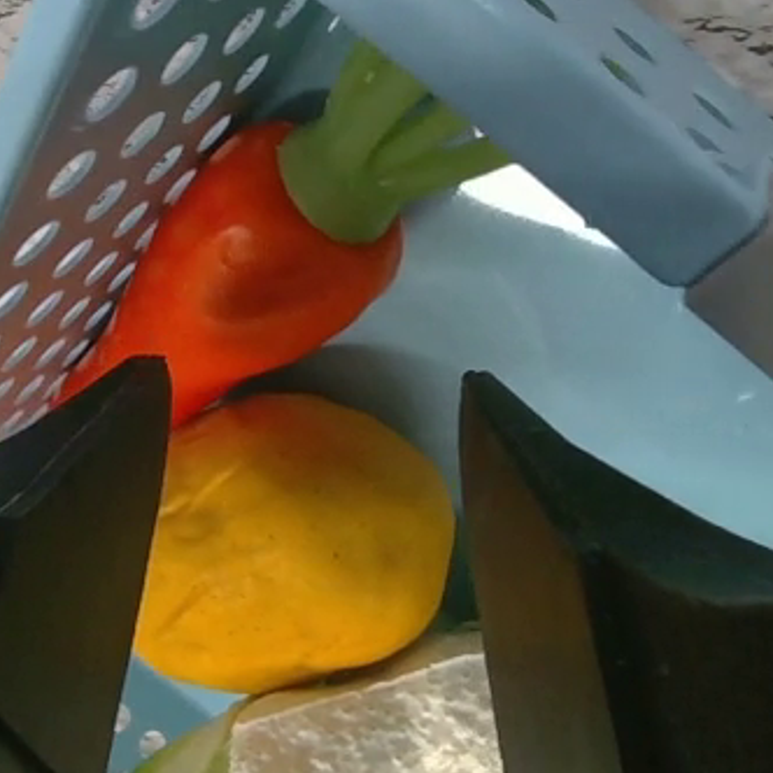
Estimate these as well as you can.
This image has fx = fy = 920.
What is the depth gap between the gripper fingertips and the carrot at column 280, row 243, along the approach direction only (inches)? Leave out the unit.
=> 0.9
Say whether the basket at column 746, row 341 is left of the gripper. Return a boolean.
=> False
